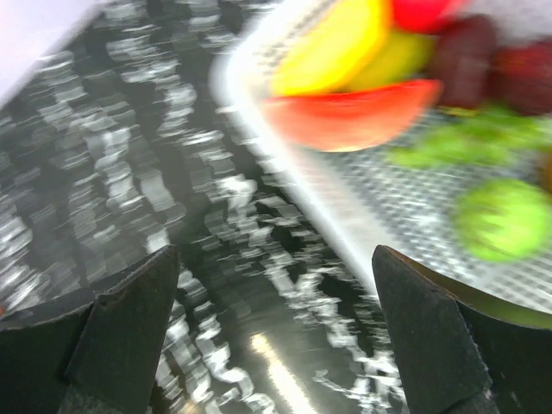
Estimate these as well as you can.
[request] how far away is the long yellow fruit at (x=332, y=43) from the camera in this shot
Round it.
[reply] 0.30 m
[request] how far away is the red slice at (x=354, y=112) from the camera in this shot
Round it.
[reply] 0.32 m
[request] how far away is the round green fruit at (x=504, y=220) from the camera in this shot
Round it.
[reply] 0.26 m
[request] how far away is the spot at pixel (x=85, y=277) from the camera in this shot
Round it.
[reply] 0.44 m
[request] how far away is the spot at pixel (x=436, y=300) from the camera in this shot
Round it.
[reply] 0.09 m
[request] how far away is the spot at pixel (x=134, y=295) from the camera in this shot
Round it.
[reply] 0.10 m
